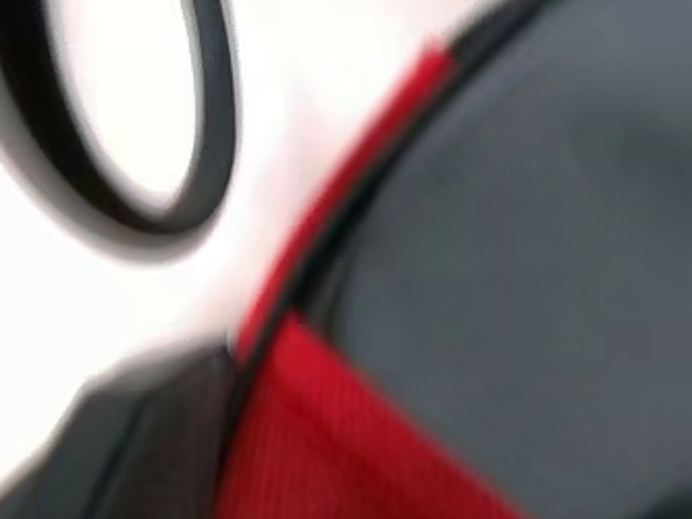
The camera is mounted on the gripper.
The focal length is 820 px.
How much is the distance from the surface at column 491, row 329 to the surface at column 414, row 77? 35 mm.
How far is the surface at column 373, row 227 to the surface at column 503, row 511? 38 mm.
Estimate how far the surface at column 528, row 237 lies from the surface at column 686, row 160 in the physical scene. 23 mm.
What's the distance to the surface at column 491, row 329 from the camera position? 99 mm.
